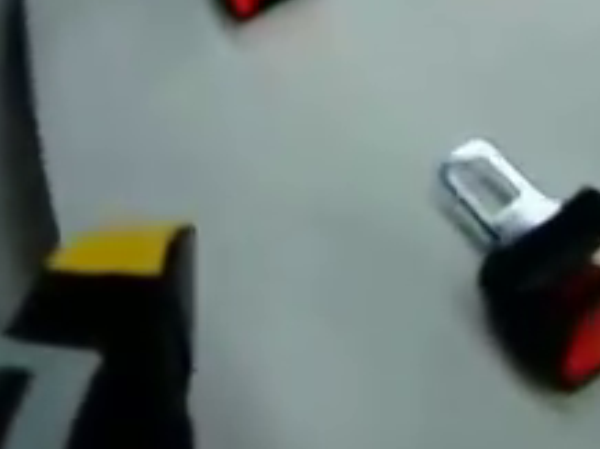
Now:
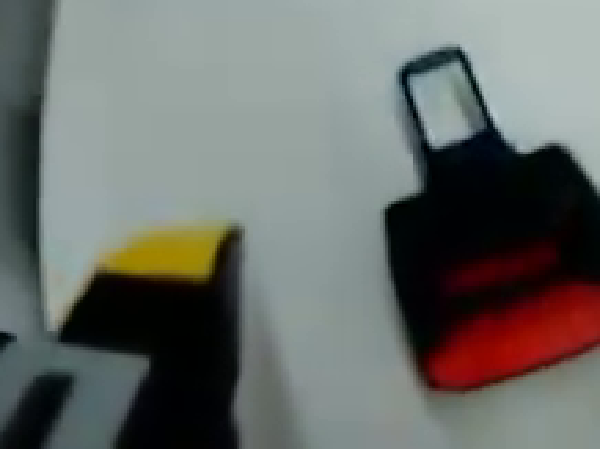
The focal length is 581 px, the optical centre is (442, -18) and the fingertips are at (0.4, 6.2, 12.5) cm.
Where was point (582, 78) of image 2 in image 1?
[565, 144]
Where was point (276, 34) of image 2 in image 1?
[301, 168]
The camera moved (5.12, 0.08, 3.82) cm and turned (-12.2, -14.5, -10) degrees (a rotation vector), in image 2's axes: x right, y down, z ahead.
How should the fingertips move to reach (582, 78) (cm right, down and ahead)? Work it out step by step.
In image 1: (565, 144)
Lens distortion: small
With the camera's turn undone = (565, 144) rotated by (12.2, 14.5, 10) degrees = (700, 57)
Disparity in x = 700 - 582 = 118 px
Pixels from centre = 700 - 442 = 258 px
Depth = (focal length * move right - pixels from centre * move ahead) / disparity = (581 * 5.12 - 258 * 3.82) / 118 = (2974.72 - 985.56) / 118 = 1989.16 / 118 = 16.9 cm
Right of the camera = (x - centre x) * depth / focal length = (582 - 442) * 16.9 / 581 = 4.1 cm
Down from the camera = (y - centre y) * depth / focal length = (78 - (-18)) * 16.9 / 581 = 2.8 cm
From the fingertips = (right, down, depth) - fingertips = (4.1, 2.8, 16.9) - (0.4, 6.2, 12.5) = (3.7, -3.4, 4.4) cm
Is that point where the fingertips would close? no
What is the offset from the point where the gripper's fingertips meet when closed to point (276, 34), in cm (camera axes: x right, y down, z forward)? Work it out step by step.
In image 1: (301, 168)
Lens distortion: large, but it has little effect on this depth
With the camera's turn undone = (301, 168) rotated by (12.2, 14.5, 10) degrees = (436, 22)
Disparity in x = 436 - 276 = 160 px
Pixels from centre = 436 - 442 = -6 px
Depth = (focal length * move right - pixels from centre * move ahead) / disparity = (581 * 5.12 - (-6) * 3.82) / 160 = (2974.72 - (-22.92)) / 160 = 2997.64 / 160 = 18.7 cm
Right of the camera ~ -5.5 cm
Down from the camera ~ 1.7 cm
From the fingertips = (right, down, depth) - fingertips = (-5.5, 1.7, 18.7) - (0.4, 6.2, 12.5) = (-5.9, -4.5, 6.2) cm
Is that point where the fingertips would close? no
